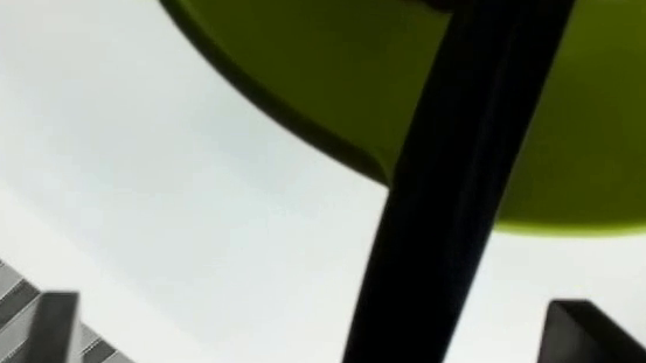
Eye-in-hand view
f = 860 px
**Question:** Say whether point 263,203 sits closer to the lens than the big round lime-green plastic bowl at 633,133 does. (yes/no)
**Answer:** no

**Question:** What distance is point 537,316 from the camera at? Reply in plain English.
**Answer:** Point 537,316 sits 301 mm from the camera.

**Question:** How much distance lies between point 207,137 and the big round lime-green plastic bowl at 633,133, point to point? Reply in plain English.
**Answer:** The 3D distance between point 207,137 and the big round lime-green plastic bowl at 633,133 comes to 118 mm.

